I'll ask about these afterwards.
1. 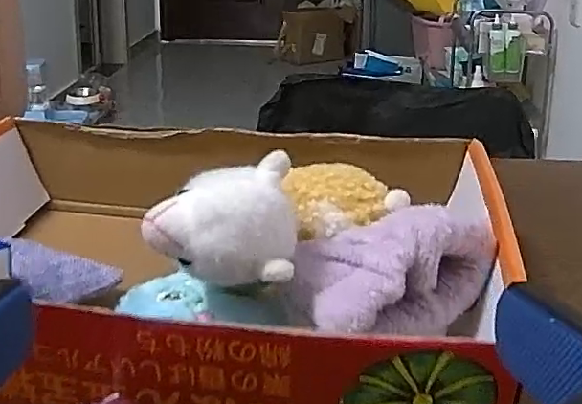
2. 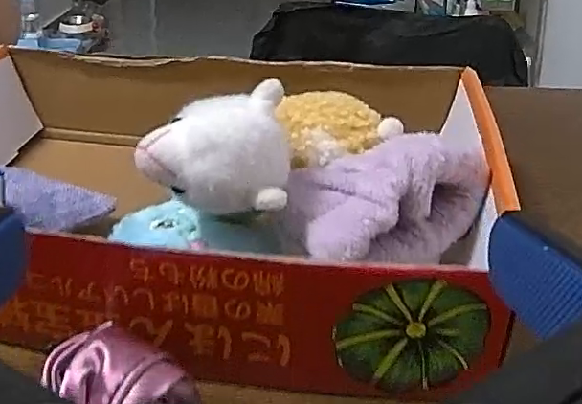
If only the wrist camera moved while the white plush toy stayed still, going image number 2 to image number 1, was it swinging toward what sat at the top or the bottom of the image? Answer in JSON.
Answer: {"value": "the top"}
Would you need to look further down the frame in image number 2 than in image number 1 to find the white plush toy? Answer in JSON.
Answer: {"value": "no"}
